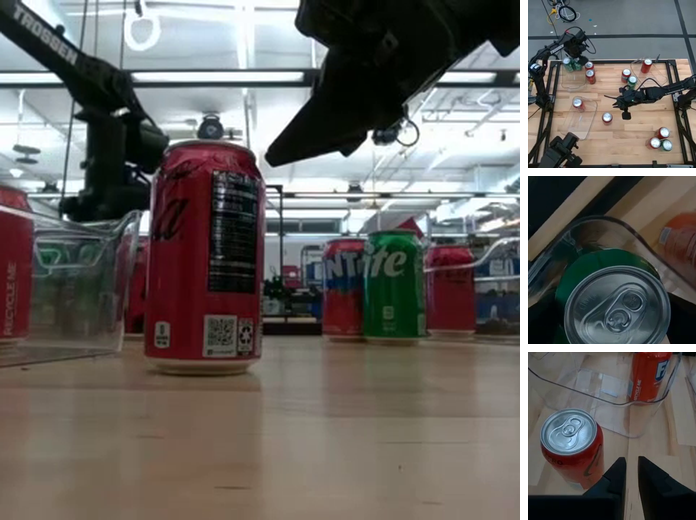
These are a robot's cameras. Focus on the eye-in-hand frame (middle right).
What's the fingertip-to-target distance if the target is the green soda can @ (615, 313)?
approx 1 inch
